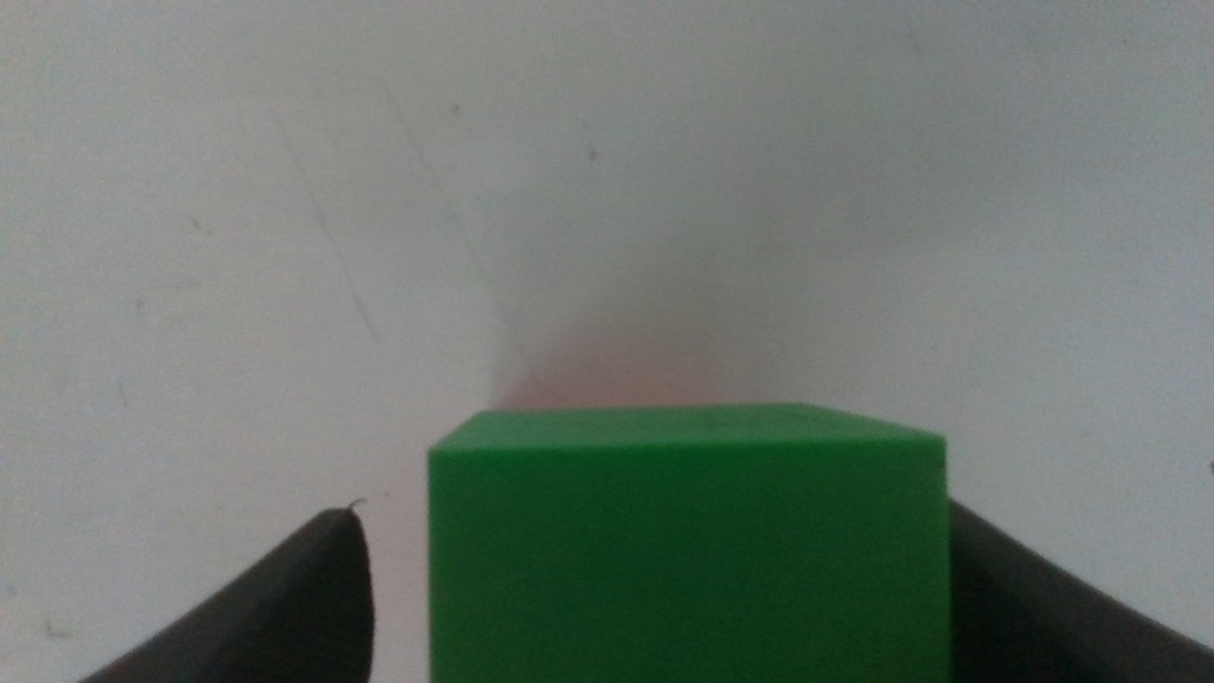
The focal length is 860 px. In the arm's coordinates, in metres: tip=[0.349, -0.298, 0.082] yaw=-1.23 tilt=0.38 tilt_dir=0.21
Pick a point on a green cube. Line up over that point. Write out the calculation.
Green cube: pixel (687, 541)
Where the gripper would land: (643, 552)
Error right in the picture ~ 0.003 m
Error up in the picture ~ 0.008 m
Picture right, in the arm's axes = (cos(yaw), sin(yaw)) = (cos(-1.23), sin(-1.23)) = (0.334, -0.942)
Picture up, in the arm's axes = (-sin(yaw), cos(yaw)) = (0.942, 0.334)
Move = error right * picture right + error up * picture up = 0.003 * (0.334, -0.942) + 0.008 * (0.942, 0.334) = (0.009, 0.000) m
Goal = tip + move = (0.349, -0.298) + (0.009, 0.000) = (0.358, -0.298) m
Distance to move = sqrt(0.009**2 + 0.000**2) = 0.009 m
Lined up to begin with (within 0.02 m)? 0.009 < 0.02, so yes
